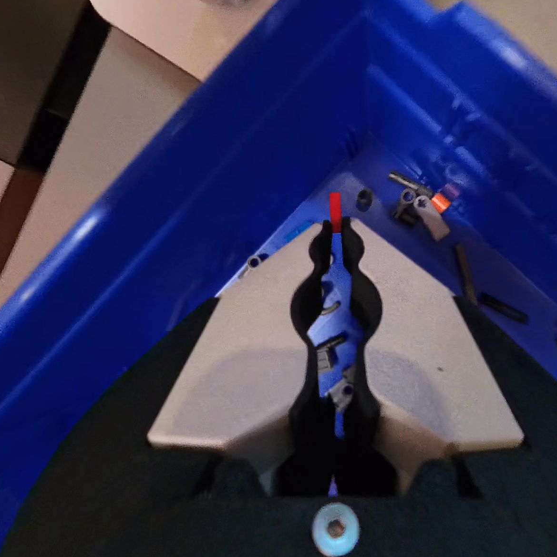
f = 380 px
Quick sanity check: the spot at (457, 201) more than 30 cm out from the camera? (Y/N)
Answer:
N.
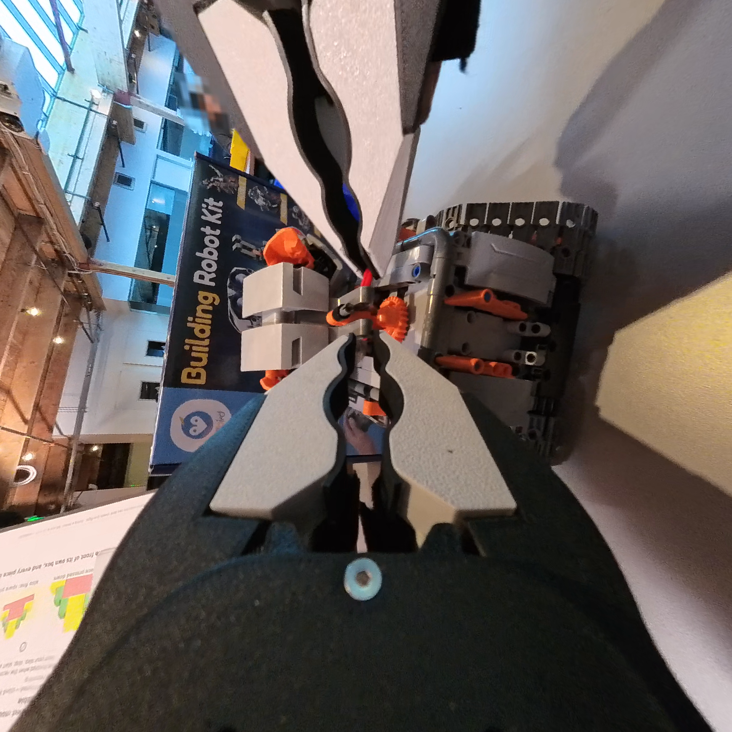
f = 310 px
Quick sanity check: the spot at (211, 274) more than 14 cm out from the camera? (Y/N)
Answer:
Y.
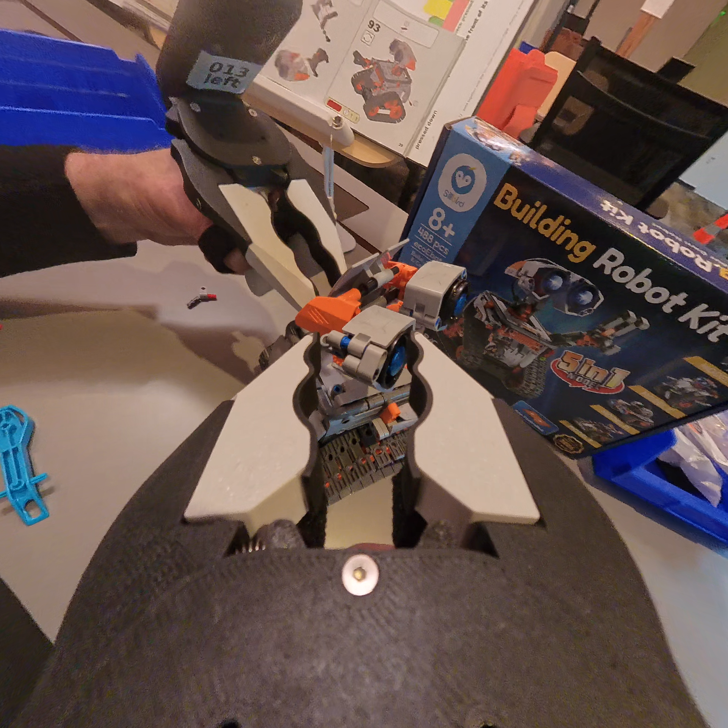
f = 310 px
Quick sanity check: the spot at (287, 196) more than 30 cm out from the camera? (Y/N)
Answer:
N.
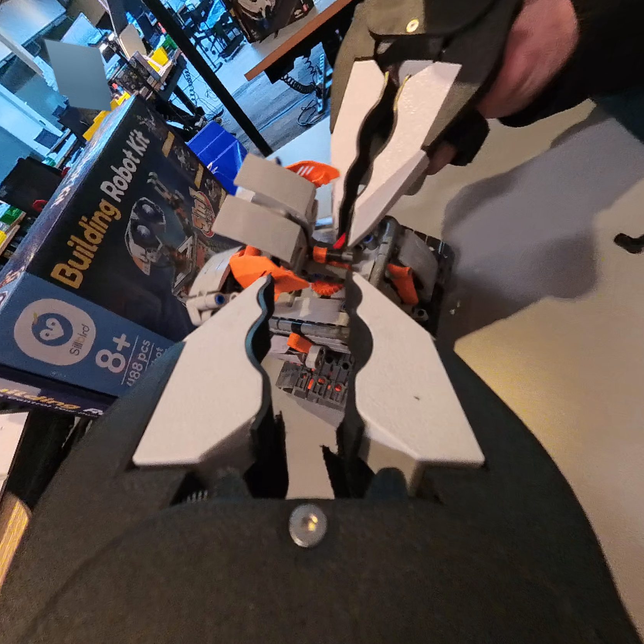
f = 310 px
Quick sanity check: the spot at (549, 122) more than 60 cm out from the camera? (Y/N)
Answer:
N.
